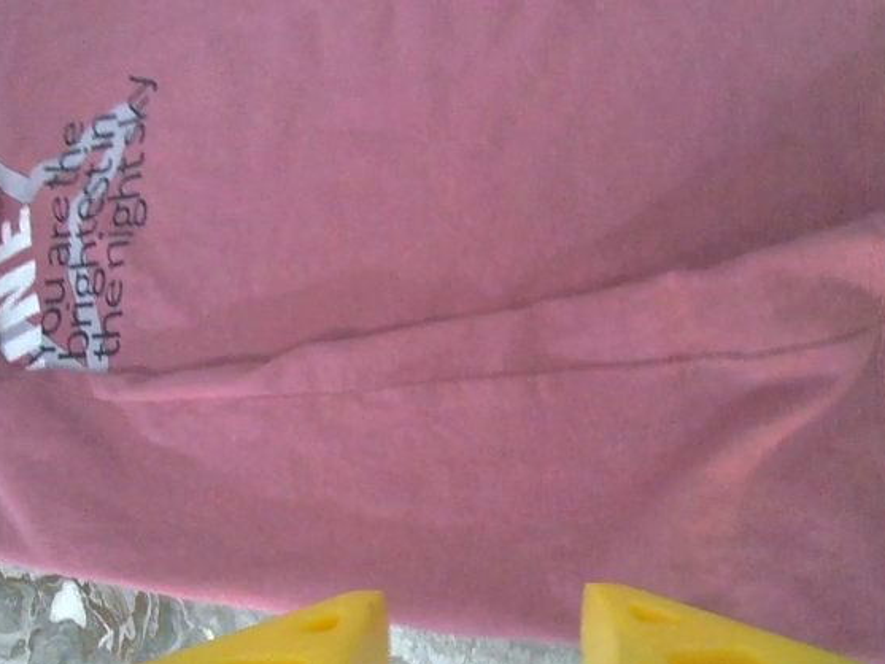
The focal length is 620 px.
How far apart are the jaw tips and the maroon cloth located at (x=467, y=308)? Roughly is fine. -> roughly 0.13 m
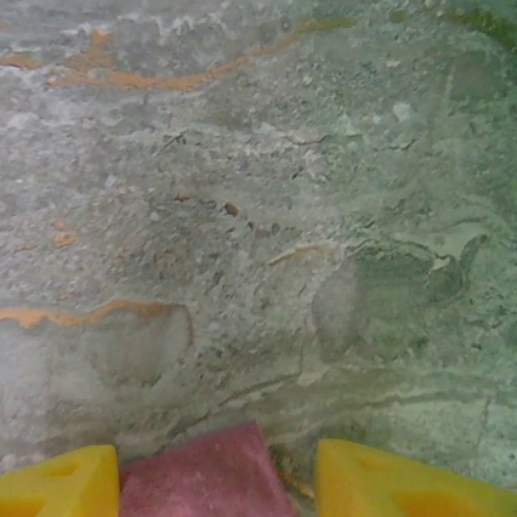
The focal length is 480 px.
How far apart are the jaw tips and the maroon cloth located at (x=208, y=510)? Roughly is fine. -> roughly 0.01 m
